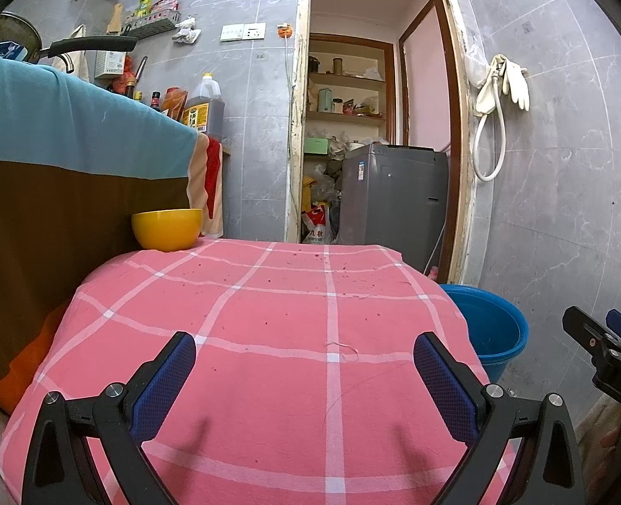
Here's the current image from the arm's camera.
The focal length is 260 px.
For the yellow bowl at pixel (167, 228) versus the grey appliance at pixel (394, 198), the deeper object is the grey appliance.
The distance from the camera to pixel (408, 448) is 100 millimeters.
The camera sees the pink checked cloth at pixel (258, 313) at a depth of 223 millimeters.
Seen from the camera, pixel (434, 216) lies at a depth of 1283 millimeters.
The camera is separated from pixel (321, 183) by 1798 millimeters.
